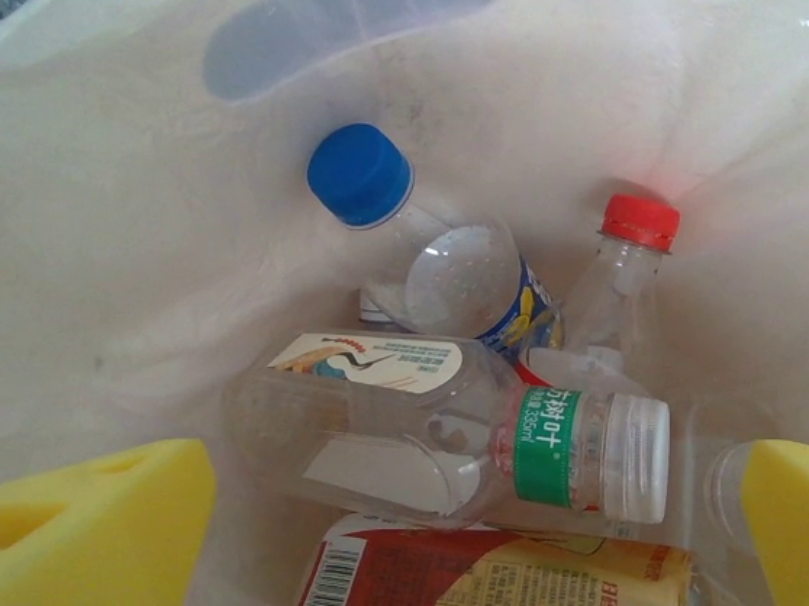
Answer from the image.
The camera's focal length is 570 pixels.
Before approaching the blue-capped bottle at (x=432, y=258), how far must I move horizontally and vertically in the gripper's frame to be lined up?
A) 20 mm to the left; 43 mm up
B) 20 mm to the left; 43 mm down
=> B)
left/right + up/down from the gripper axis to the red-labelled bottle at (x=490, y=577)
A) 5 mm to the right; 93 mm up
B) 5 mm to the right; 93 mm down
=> B)
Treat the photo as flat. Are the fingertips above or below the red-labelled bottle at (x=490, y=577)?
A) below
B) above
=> B)
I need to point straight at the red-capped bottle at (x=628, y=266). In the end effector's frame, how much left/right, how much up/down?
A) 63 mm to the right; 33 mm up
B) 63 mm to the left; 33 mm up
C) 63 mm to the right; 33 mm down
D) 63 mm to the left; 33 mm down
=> C)
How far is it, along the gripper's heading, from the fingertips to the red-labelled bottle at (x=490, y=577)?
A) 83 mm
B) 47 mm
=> B)
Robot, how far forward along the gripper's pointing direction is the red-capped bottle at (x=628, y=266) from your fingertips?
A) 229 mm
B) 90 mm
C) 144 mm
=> C)
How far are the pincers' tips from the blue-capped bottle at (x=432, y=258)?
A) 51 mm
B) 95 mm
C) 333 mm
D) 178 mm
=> D)
